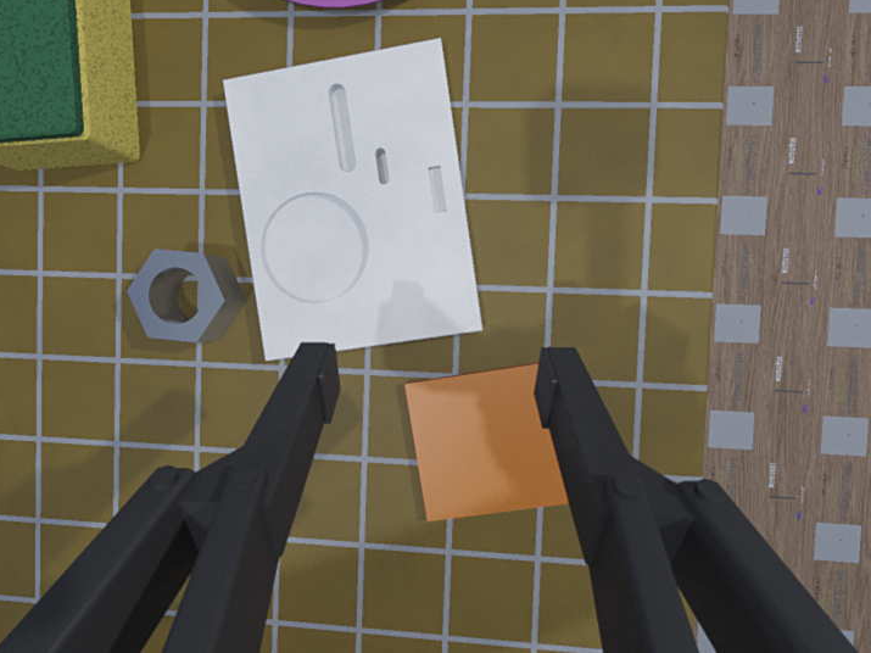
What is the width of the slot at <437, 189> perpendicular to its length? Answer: 0.2 inches
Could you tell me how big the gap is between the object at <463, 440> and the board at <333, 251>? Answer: 0.7 inches
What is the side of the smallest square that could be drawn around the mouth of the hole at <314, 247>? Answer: 1.9 inches
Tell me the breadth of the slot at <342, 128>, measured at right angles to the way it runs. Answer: 0.3 inches
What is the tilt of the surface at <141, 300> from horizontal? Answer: 1°
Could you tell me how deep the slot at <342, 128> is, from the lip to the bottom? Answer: 0.2 inches
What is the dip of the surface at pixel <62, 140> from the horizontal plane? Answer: 90°
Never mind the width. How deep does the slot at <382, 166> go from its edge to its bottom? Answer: 0.3 inches
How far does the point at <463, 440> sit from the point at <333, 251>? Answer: 4.1 inches
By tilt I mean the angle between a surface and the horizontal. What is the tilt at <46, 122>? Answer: 0°
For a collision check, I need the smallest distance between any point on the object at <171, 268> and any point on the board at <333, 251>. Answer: 0.3 inches
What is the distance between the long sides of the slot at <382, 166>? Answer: 0.2 inches
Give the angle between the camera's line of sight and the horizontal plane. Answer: 85°
